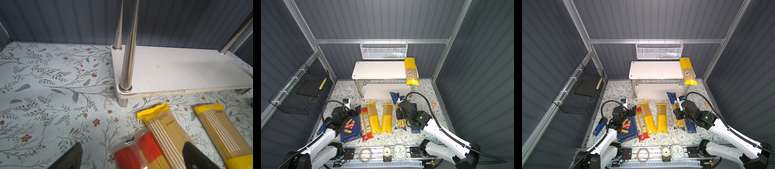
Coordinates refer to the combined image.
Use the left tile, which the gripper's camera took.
end-effector offset to the red-ended bag at (136, 155) = 0.9 cm to the right / 9.1 cm down / 5.0 cm forward
